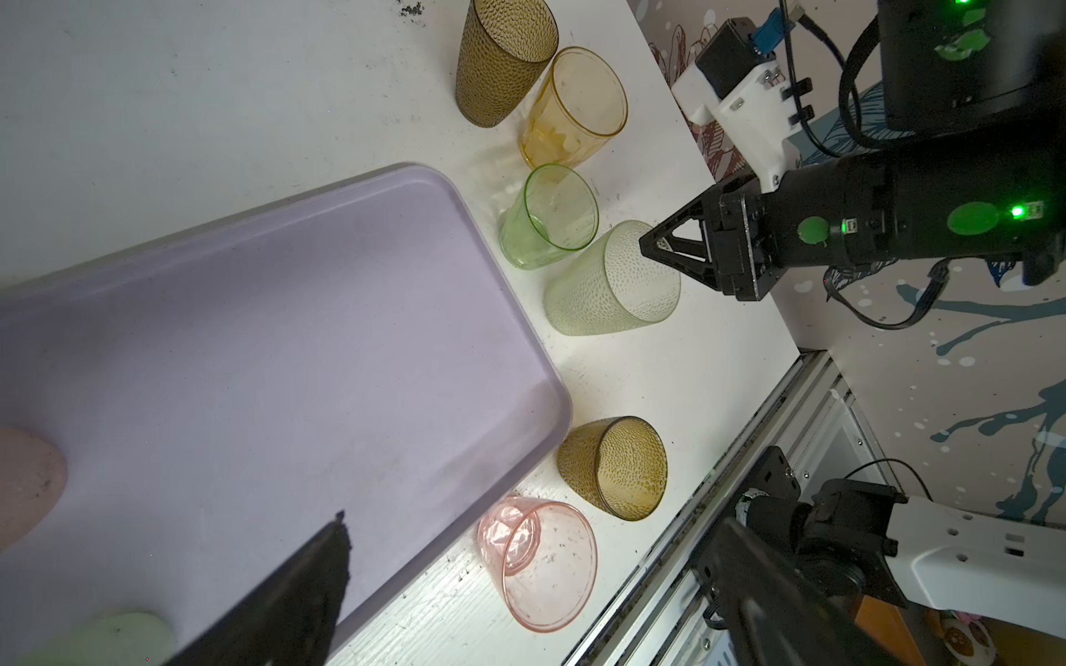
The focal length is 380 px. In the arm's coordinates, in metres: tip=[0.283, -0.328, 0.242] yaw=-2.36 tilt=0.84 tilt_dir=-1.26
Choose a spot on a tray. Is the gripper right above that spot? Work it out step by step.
Tray: pixel (279, 371)
Spot straight below the gripper: (396, 469)
Gap right in the picture: about -0.084 m
Gap up in the picture: about 0.065 m
Picture right, in the arm's axes = (cos(yaw), sin(yaw)) = (cos(-2.36), sin(-2.36)) = (-0.710, -0.704)
Picture up, in the arm's axes = (-sin(yaw), cos(yaw)) = (0.704, -0.710)
Move = gap right * picture right + gap up * picture up = -0.084 * (-0.710, -0.704) + 0.065 * (0.704, -0.710) = (0.105, 0.013) m
New position = tip + move = (0.283, -0.328) + (0.105, 0.013) = (0.388, -0.315) m
Length of the move = sqrt(0.105^2 + 0.013^2) = 0.106 m
Lined up (within 0.02 m)? 0.106 >= 0.02, so no
